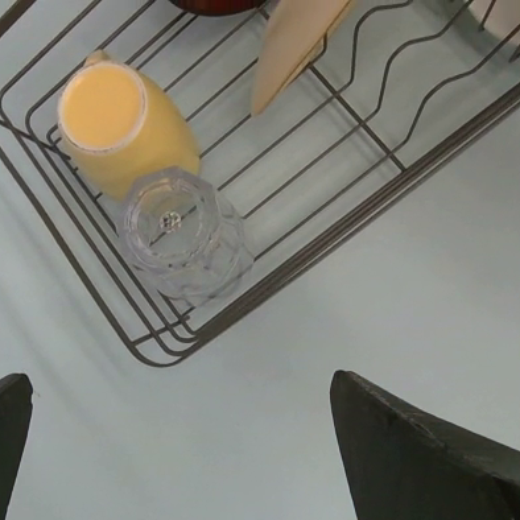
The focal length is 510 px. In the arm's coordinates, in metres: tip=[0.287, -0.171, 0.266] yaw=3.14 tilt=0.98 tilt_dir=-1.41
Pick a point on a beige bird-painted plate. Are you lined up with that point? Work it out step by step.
Beige bird-painted plate: at (300, 25)
Where the gripper would land if it went straight down: (260, 359)
Error right in the picture ~ 0.038 m
Error up in the picture ~ 0.166 m
Picture right, in the arm's axes = (cos(yaw), sin(yaw)) = (cos(3.14), sin(3.14)) = (-1.000, 0.002)
Picture up, in the arm's axes = (-sin(yaw), cos(yaw)) = (-0.002, -1.000)
Move = error right * picture right + error up * picture up = 0.038 * (-1.000, 0.002) + 0.166 * (-0.002, -1.000) = (-0.038, -0.166) m
Target = tip + move = (0.287, -0.171) + (-0.038, -0.166) = (0.249, -0.337) m
Length of the move = sqrt((-0.038)**2 + (-0.166)**2) = 0.170 m
Lined up (within 0.02 m)? 0.170 >= 0.02, so no
